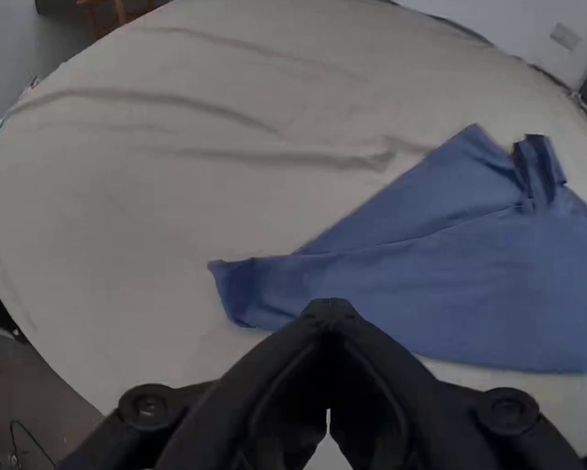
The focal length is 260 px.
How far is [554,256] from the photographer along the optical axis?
0.772 ft

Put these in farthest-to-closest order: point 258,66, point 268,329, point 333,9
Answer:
point 333,9 → point 258,66 → point 268,329

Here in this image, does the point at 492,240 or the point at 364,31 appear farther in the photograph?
the point at 364,31

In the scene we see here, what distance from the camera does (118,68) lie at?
1.292 feet

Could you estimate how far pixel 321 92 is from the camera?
359mm

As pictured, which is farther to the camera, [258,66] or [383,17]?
[383,17]

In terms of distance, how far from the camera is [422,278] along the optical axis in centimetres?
23.0

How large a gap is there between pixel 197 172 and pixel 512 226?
0.399m

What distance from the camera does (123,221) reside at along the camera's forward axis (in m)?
0.253

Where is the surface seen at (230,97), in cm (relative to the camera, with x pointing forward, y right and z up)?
(34.6, -10.0, 20.1)

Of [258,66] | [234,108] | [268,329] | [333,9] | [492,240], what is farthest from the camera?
[333,9]

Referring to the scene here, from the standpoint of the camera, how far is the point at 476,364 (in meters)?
0.194

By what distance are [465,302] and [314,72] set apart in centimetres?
41.7

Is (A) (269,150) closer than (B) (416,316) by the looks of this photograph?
No

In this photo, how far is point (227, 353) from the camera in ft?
0.675

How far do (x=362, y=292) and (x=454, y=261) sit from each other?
10.8 cm

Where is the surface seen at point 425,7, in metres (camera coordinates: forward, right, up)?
(0.756, 0.581, 1.025)

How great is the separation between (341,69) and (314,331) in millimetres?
456

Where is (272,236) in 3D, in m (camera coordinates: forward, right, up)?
(0.253, -0.020, -0.002)

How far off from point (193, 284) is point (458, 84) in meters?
0.602

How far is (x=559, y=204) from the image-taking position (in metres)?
0.276

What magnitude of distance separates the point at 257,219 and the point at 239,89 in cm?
23.3

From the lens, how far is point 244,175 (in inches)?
11.12
